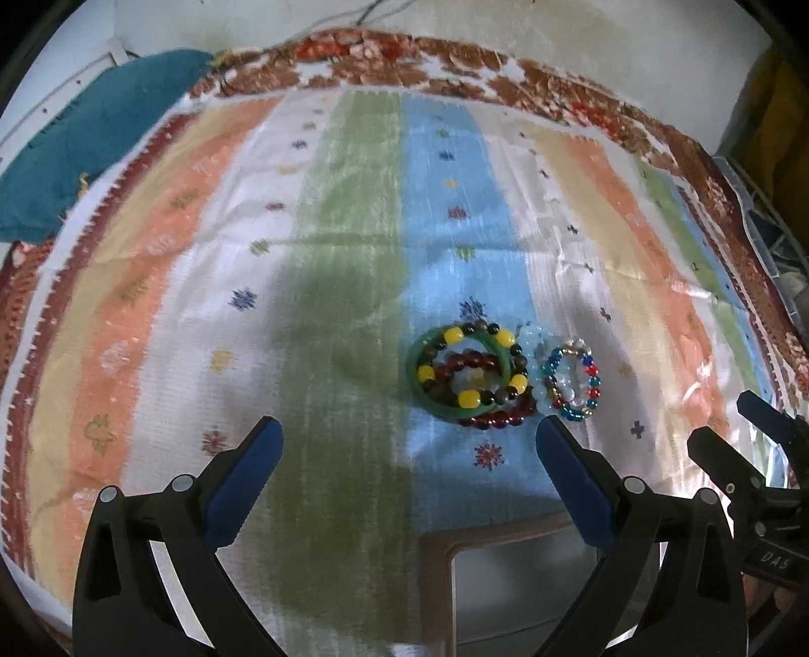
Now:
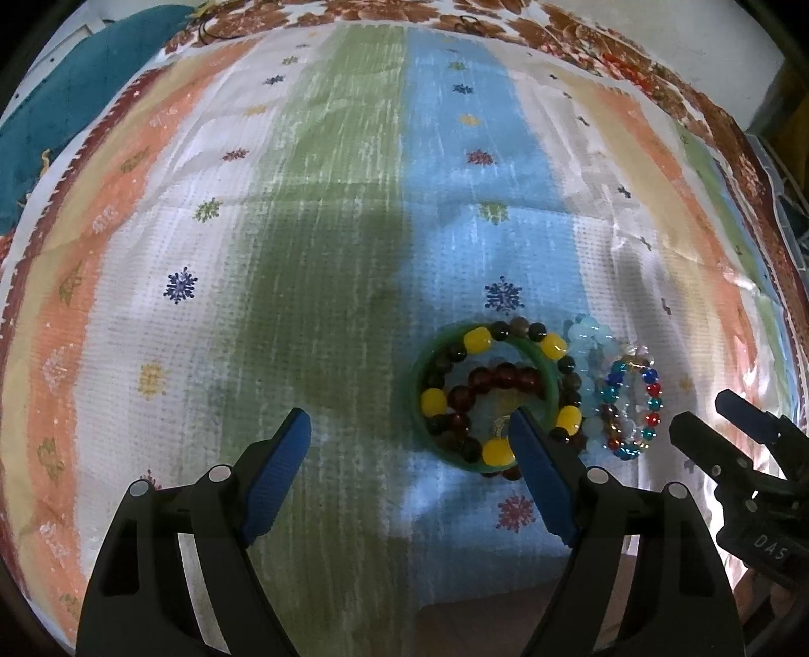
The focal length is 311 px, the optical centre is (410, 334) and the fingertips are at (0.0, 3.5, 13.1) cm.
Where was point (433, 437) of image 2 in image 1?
[426, 393]
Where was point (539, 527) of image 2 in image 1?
[508, 468]
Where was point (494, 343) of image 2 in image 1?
[464, 337]
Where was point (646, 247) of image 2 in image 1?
[588, 270]
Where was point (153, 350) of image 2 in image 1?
[223, 341]
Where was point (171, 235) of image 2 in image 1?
[231, 263]
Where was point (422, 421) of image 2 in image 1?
[419, 386]
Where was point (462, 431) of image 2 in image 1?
[445, 389]
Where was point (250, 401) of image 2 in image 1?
[301, 374]
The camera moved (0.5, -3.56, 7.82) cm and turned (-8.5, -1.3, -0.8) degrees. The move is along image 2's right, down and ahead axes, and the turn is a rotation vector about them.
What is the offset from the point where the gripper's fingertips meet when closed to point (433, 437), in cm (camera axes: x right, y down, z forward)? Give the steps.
Match in image 1: (426, 393)
Lens distortion: small
Corrected for the turn = (426, 393) rotated by (8.5, 1.3, 0.8) degrees = (432, 346)
Disparity in y = 346 - 437 = -91 px
Pixels from centre = 346 - 334 = 12 px
Depth = (focal length × move down - pixels from centre × move ahead) / disparity = (311 × (-3.56) - 12 × 7.82) / (-91) = (-1107.16 - 93.84) / (-91) = -1201 / (-91) = 13.2 cm
Right of the camera ≈ 1.0 cm
Down from the camera ≈ 4.6 cm
Offset = (right, down, depth) - fingertips = (1.0, 4.6, 13.2) - (0.0, 3.5, 13.1) = (1.0, 1.1, 0.1) cm
If I closed now, would that point be between the fingertips? maybe
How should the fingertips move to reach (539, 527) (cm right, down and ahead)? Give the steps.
Match in image 1: (508, 468)
Lens distortion: too large to triangulate
Depth ≈ 12.9 cm
Right of the camera ≈ 6.8 cm
Down from the camera ≈ 10.1 cm
Offset = (right, down, depth) - fingertips = (6.8, 10.1, 12.9) - (0.0, 3.5, 13.1) = (6.8, 6.6, -0.2) cm
If I closed now, would that point be between the fingertips? no
